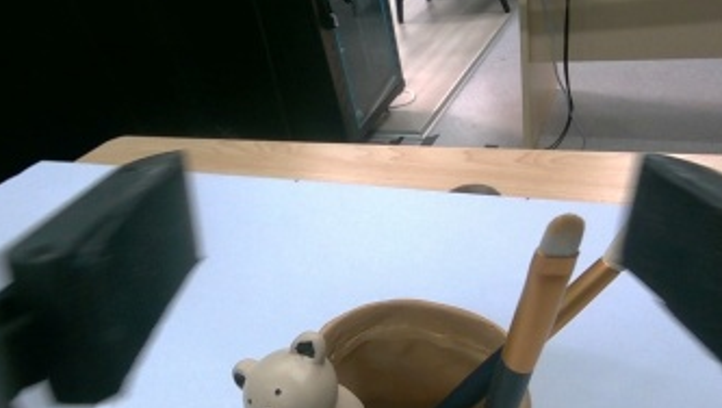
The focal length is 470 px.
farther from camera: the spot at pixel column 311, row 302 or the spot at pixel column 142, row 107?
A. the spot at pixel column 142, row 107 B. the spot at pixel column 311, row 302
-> A. the spot at pixel column 142, row 107
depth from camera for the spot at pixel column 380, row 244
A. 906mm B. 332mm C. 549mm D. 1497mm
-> B. 332mm
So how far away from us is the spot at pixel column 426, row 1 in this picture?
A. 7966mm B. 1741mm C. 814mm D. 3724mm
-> D. 3724mm
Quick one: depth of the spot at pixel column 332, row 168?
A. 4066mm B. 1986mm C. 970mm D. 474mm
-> D. 474mm
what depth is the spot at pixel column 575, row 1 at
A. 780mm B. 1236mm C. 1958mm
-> B. 1236mm
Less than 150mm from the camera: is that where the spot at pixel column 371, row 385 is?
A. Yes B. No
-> B. No
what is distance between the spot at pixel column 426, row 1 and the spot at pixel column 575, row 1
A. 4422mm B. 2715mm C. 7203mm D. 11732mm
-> B. 2715mm
